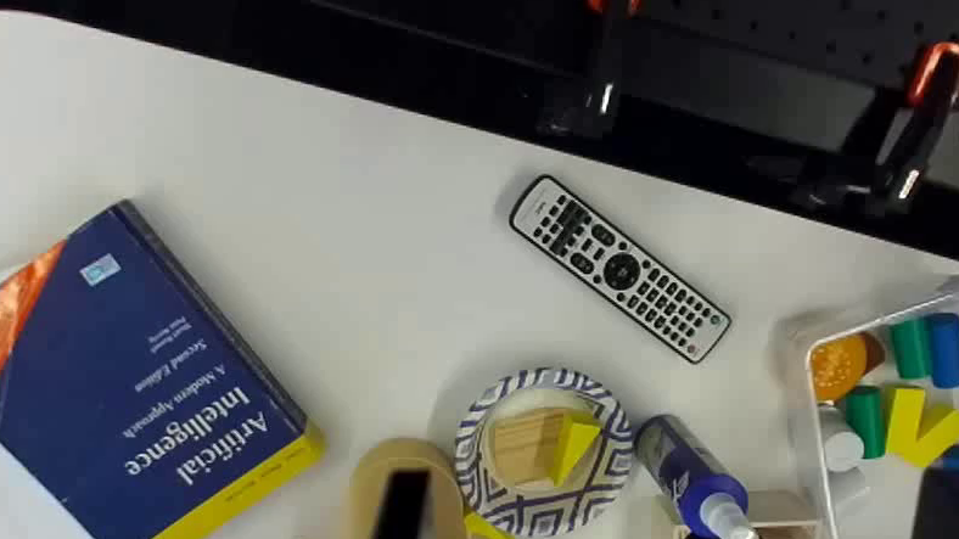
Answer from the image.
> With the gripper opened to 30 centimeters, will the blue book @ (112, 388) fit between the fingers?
yes
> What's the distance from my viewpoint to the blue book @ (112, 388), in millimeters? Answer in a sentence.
From the viewpoint of this photo, the blue book @ (112, 388) is 673 millimeters away.
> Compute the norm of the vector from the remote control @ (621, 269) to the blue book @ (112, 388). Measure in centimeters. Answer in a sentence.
The segment joining the remote control @ (621, 269) and the blue book @ (112, 388) has a length of 40.4 centimeters.
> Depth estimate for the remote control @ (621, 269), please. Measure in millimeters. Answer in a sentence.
The depth of the remote control @ (621, 269) is 721 millimeters.
